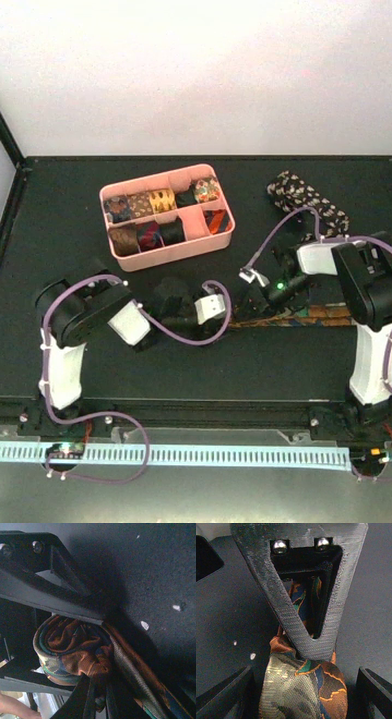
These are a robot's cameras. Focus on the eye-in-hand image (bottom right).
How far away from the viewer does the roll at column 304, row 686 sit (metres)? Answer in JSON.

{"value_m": 0.064}

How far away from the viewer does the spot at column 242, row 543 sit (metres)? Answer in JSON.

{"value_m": 0.070}

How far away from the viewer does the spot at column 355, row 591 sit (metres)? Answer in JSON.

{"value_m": 0.148}

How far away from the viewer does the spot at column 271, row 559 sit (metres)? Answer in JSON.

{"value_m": 0.083}

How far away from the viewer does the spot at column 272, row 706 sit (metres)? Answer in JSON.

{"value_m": 0.067}

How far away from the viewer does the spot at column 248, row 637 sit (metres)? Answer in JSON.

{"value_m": 0.121}

